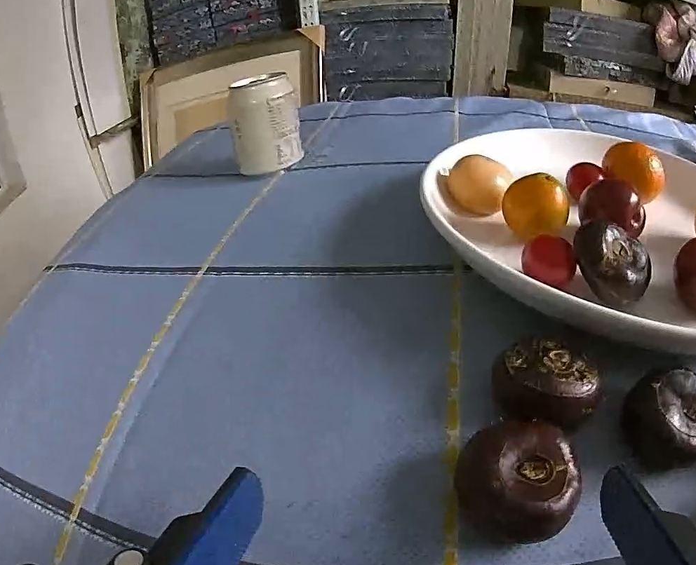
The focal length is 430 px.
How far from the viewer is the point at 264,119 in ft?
1.161

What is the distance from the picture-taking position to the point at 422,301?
21.2 centimetres

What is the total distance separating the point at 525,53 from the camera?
1.253 m

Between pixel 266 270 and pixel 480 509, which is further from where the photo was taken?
pixel 266 270

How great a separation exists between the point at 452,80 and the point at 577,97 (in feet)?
1.246

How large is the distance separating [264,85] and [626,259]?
311 millimetres

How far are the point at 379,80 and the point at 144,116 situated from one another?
78.3 cm

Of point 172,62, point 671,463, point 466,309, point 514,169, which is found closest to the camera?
point 671,463

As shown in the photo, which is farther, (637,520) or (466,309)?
(466,309)

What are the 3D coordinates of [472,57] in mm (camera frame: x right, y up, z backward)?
(337, 698, -1151)

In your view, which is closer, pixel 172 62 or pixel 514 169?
pixel 514 169

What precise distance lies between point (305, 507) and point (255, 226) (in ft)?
0.694

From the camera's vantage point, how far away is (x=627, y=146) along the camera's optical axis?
0.242 m

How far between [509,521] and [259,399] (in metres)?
0.113

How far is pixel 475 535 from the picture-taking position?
116 millimetres

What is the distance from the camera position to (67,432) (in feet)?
0.578

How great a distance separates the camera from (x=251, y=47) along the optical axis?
46.05 inches

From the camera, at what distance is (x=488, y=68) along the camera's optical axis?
116.1 cm

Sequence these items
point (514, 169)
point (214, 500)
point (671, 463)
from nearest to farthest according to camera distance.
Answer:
point (214, 500)
point (671, 463)
point (514, 169)

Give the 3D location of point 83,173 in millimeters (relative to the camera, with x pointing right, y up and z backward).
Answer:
(-859, 375, -1173)

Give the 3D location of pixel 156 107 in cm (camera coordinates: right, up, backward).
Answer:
(-66.2, 60.0, -127.6)

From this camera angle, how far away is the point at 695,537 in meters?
0.052

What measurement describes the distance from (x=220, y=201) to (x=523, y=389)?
0.293m
